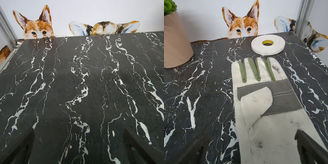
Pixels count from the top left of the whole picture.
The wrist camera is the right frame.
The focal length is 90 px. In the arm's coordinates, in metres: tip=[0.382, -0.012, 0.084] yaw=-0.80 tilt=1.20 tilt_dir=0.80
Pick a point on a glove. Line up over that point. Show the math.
Glove: pixel (261, 99)
Where the gripper would land: (255, 148)
Offset right in the picture: about 0.013 m
Offset up in the picture: about 0.079 m
Picture right, in the arm's axes = (cos(yaw), sin(yaw)) = (cos(-0.80), sin(-0.80)) = (0.697, -0.717)
Picture up, in the arm's axes = (-sin(yaw), cos(yaw)) = (0.717, 0.697)
Move = offset right * picture right + offset up * picture up = 0.013 * (0.697, -0.717) + 0.079 * (0.717, 0.697) = (0.066, 0.046) m
Goal = tip + move = (0.382, -0.012) + (0.066, 0.046) = (0.448, 0.034) m
Length of the move = sqrt(0.066^2 + 0.046^2) = 0.080 m
Lined up already (within 0.02 m)? 0.080 >= 0.02, so no
